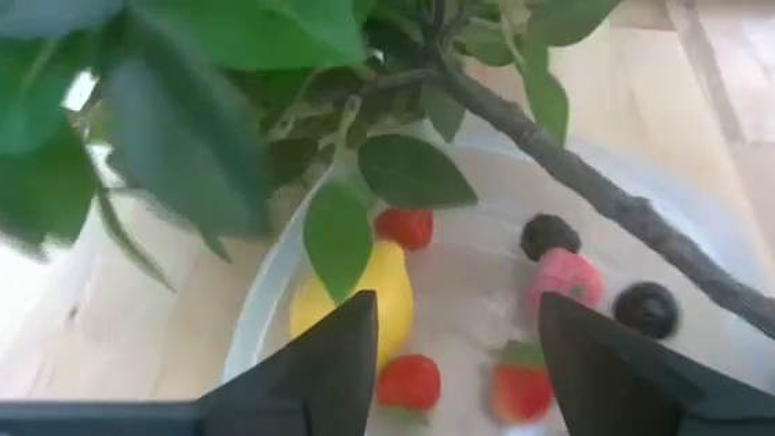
Measured against the claw, the strawberry at <403, 225> lies left.
The side-to-side move that centers the gripper on the dark berry at <546, 233> is 5.4 centimetres to the right.
In the pointing direction, the distance still to close between the jaws and the strawberry at <403, 225> is 9.7 centimetres.
Looking through the camera, the dark berry at <546, 233> is about 21.2 centimetres away.
